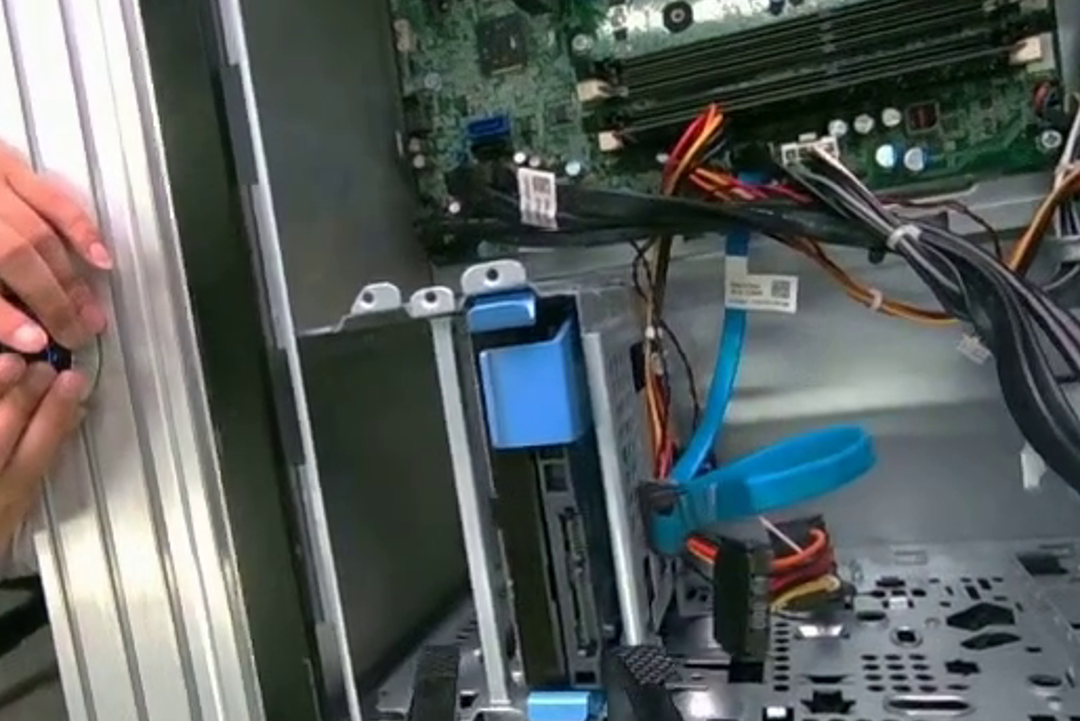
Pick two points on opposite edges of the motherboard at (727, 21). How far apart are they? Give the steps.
Actual span ≈ 24.3 cm
Endpoints: (393, 25), (1053, 18)
Span in the image = √((1053 − 393)² + (25 − 18)²) = 660 px
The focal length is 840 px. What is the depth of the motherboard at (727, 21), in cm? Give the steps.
Distance = focal length × actual span ÷ span in the image = 840 × 24.3 ÷ 660 = 30.9 cm
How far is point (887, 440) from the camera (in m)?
0.330
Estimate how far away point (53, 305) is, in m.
0.421
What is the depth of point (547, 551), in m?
0.221
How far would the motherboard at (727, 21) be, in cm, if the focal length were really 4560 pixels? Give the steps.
Distance = focal length × actual span ÷ span in the image = 4560 × 24.3 ÷ 660 = 167.9 cm
